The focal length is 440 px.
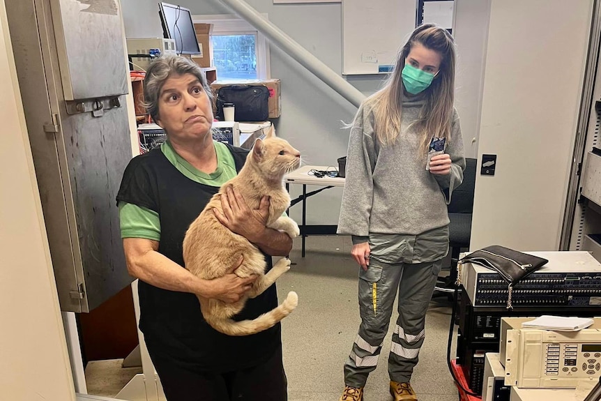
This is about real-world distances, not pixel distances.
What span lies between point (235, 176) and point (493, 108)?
5.66ft

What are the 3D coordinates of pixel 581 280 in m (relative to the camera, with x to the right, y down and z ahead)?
(1.20, 0.34, 1.88)

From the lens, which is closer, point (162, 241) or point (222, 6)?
point (162, 241)

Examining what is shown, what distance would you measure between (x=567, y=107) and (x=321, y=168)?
1413 mm

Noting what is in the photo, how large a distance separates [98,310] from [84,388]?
26.8 inches

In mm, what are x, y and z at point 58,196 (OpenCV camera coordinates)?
(-564, -10, 1021)

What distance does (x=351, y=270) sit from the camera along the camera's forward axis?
3.27 metres

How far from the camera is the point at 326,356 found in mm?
2424

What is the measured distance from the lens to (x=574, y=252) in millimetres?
2082

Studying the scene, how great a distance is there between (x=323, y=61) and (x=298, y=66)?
1.03 ft

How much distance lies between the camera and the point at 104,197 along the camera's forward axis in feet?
3.63

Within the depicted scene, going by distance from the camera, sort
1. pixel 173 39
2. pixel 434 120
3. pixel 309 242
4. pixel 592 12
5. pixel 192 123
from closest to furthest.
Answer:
pixel 192 123 → pixel 434 120 → pixel 592 12 → pixel 173 39 → pixel 309 242

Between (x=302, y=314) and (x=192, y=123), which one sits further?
(x=302, y=314)

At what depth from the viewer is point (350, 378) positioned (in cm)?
197

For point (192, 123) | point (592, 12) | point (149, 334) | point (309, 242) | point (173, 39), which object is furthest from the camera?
point (309, 242)

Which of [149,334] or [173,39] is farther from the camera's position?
[173,39]

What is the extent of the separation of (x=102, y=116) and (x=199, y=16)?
120 inches

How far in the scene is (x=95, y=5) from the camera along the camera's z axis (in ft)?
3.30

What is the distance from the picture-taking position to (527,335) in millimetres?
1598

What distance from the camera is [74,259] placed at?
1073 millimetres

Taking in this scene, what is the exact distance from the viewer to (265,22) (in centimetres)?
246

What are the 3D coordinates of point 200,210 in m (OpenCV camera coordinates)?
(-0.21, 0.02, 0.91)

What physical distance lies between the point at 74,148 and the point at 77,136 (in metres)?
0.03
